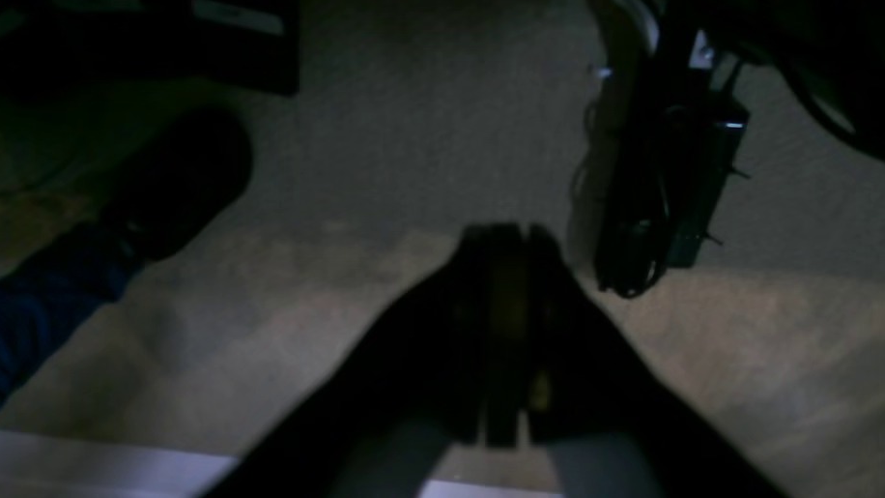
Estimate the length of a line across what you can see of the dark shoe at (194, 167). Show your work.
True size ~ 20.3 cm
Edges: (123, 232), (243, 123)
Size in the image = sqrt((243 - 123)**2 + (232 - 123)**2) = 162 px
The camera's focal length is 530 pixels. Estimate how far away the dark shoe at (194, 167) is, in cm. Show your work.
Depth = focal length * true size / size in the image = 530 * 20.3 / 162 = 66.4 cm
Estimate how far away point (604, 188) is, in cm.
69.3
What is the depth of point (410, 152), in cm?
67.3
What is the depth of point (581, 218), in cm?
72.2
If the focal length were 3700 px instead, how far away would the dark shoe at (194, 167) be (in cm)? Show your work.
Depth = focal length * true size / size in the image = 3700 * 20.3 / 162 = 463.6 cm
